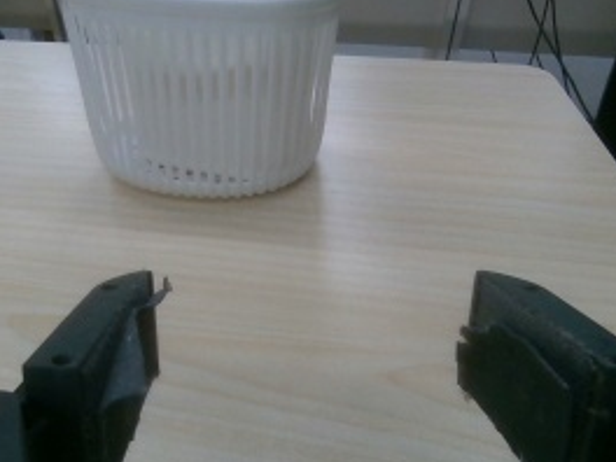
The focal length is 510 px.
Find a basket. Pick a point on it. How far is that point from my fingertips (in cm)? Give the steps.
Where the fingertips would meet: pixel (305, 300), depth: about 11.2 cm
Basket: pixel (201, 64), depth: about 21.2 cm
Forward = object depth - fingertip depth = 21.2 - 11.2 = 10.0 cm
Right of the fingertips: about -3.5 cm
Down from the fingertips: about -9.3 cm
Total distance = sqrt(forward^2 + right^2 + down^2) = sqrt(10.0^2 + (-3.5)^2 + (-9.3)^2) = 14.1 cm
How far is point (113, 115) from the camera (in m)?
0.248
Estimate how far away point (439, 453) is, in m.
0.156
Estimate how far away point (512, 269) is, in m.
0.222
